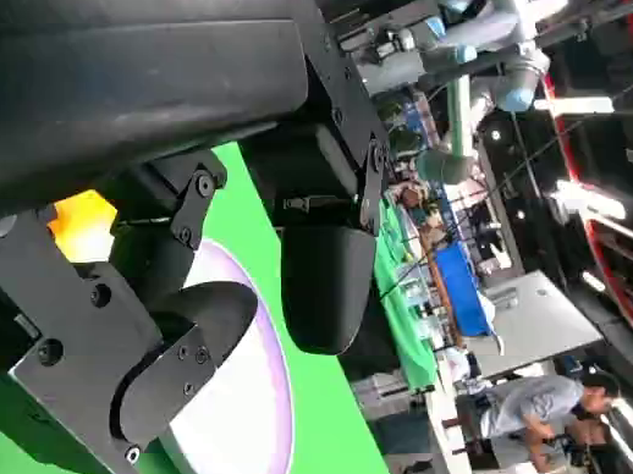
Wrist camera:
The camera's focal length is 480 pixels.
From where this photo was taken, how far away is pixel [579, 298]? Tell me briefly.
The camera is 585 cm from pixel [579, 298].
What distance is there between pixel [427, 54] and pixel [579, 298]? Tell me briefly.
Approximately 529 cm.
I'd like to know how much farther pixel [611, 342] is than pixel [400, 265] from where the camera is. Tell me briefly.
Close to 390 cm.
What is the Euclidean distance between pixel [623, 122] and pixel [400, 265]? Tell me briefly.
approx 501 cm
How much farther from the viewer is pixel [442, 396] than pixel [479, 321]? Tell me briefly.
Pixel [442, 396] is farther by 28 cm.
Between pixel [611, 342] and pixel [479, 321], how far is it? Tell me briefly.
Looks like 487 cm.
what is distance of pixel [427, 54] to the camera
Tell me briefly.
The camera is 160 cm from pixel [427, 54].
